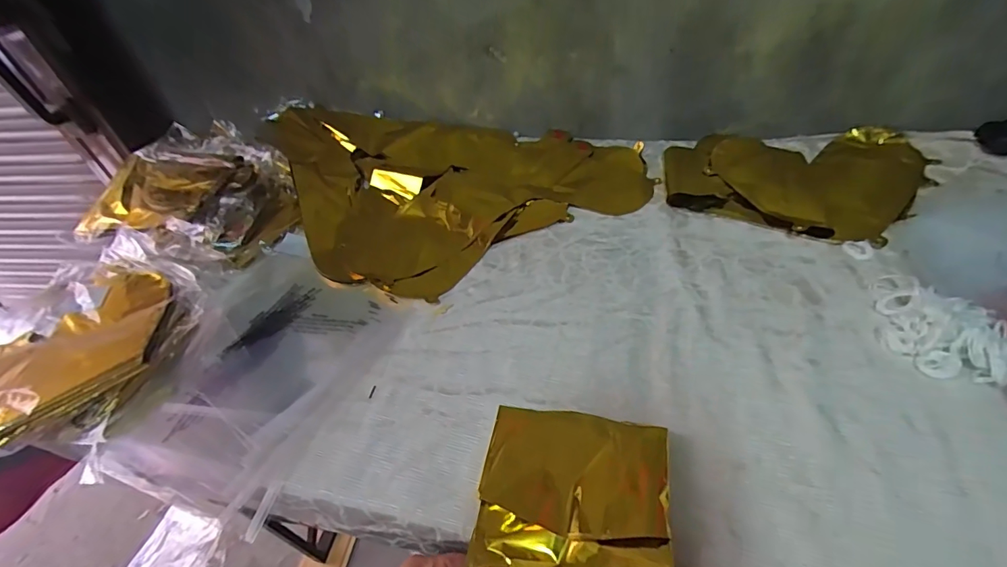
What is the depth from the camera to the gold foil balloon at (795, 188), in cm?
59.9
